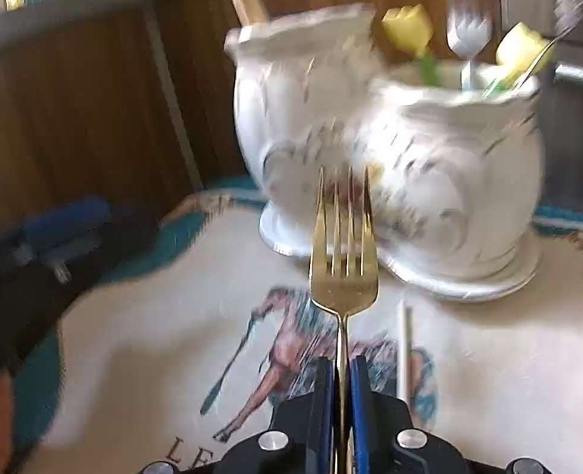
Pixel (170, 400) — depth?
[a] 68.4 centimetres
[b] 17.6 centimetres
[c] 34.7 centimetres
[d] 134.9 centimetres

b

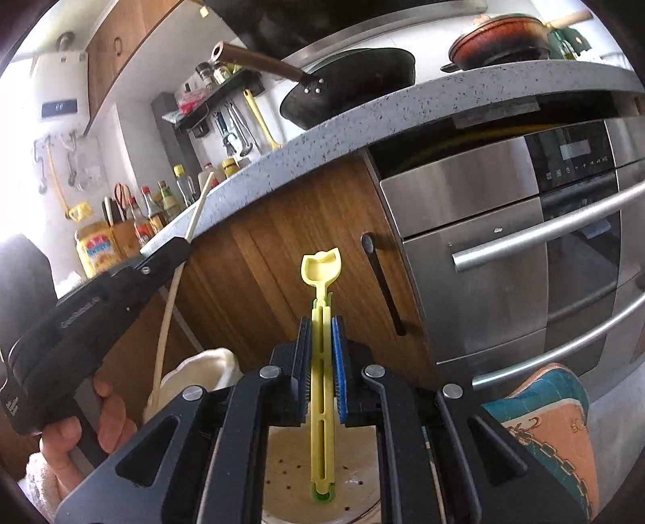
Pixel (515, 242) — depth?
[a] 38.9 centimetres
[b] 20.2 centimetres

b

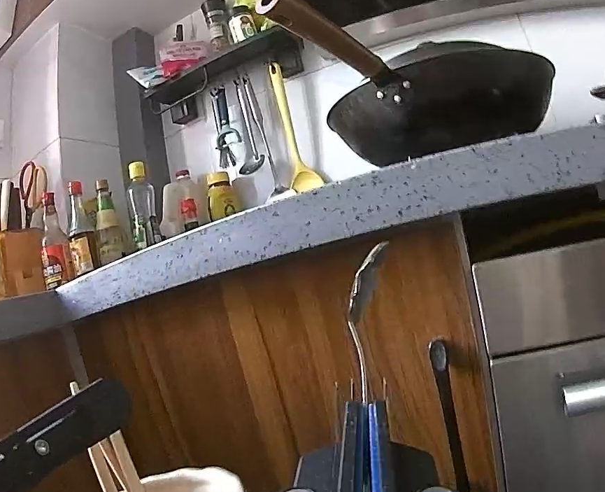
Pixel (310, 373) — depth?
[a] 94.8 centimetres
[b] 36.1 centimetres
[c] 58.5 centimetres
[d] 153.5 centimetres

b

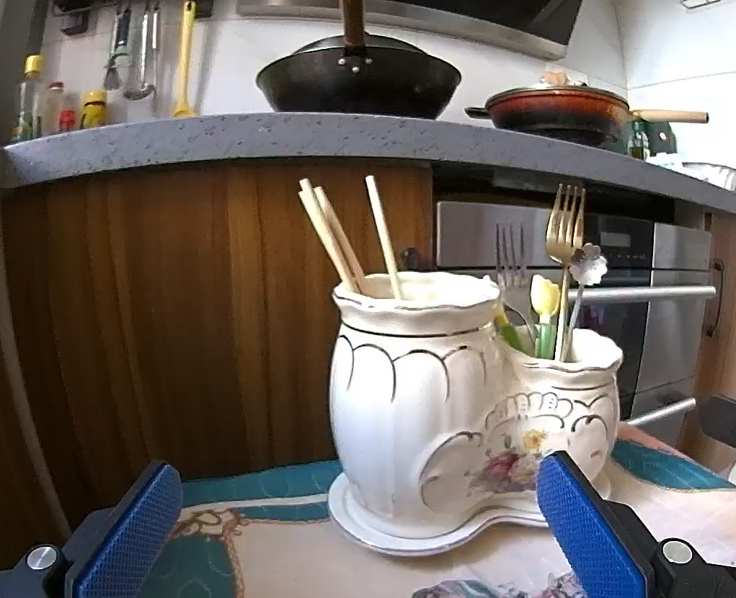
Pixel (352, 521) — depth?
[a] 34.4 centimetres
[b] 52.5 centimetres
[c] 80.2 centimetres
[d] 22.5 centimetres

d

